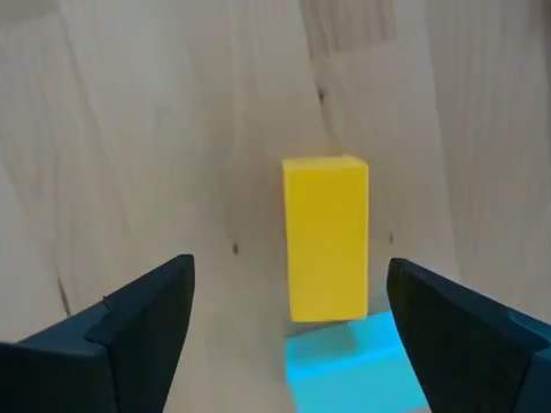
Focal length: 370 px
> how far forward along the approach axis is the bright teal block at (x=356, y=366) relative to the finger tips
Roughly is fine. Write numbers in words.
Twenty-nine millimetres.
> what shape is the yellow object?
a rectangular block
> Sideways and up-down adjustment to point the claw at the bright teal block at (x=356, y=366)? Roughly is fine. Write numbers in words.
Right: thirty-four millimetres / down: sixty-one millimetres.
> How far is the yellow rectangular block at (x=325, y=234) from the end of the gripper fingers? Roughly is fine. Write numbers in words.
Thirty-seven millimetres.
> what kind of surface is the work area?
It's a light wood surface with visible grain and a few small dark knots.
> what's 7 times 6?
42
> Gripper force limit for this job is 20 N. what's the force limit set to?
20 N
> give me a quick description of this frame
A yellow block and a bright blue block sit on a wooden surface, with two dark gripper fingers at the lower edges of the view.
